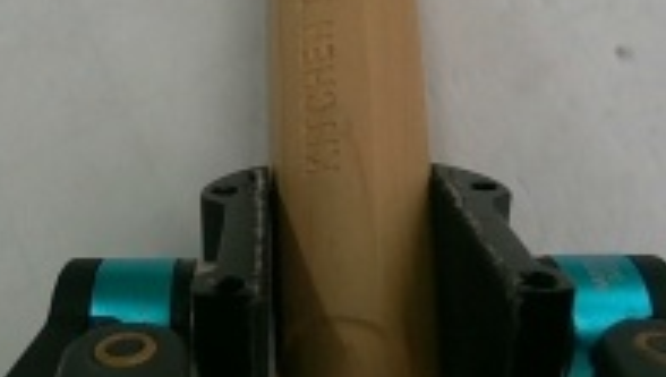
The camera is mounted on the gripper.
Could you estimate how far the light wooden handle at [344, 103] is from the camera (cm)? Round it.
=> around 9 cm
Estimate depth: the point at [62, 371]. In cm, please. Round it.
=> around 6 cm
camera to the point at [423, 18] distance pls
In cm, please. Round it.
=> around 13 cm
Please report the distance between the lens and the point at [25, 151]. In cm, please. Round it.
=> around 12 cm
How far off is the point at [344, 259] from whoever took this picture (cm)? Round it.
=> around 9 cm
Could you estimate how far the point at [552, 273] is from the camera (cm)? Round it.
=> around 7 cm
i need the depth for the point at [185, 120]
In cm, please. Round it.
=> around 12 cm
